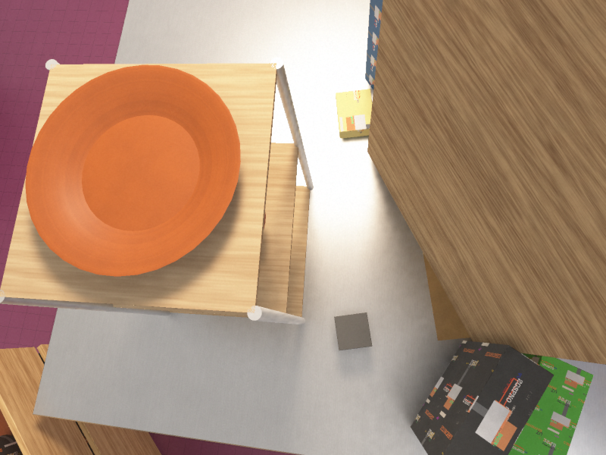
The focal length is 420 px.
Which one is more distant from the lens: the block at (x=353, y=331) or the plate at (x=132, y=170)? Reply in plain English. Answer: It's the block.
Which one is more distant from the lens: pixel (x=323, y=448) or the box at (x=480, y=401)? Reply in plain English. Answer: It's pixel (x=323, y=448).
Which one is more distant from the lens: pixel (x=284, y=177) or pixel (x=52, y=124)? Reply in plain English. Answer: It's pixel (x=284, y=177).
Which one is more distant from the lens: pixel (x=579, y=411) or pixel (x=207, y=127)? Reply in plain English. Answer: It's pixel (x=579, y=411).
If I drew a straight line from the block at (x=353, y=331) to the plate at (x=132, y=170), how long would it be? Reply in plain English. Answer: Just about 17.1 inches.
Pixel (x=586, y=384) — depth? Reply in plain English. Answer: That's 24.6 inches.
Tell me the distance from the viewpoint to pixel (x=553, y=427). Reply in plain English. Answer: Maybe 24.3 inches.
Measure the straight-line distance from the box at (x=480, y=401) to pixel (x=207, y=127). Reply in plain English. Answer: My estimate is 17.4 inches.
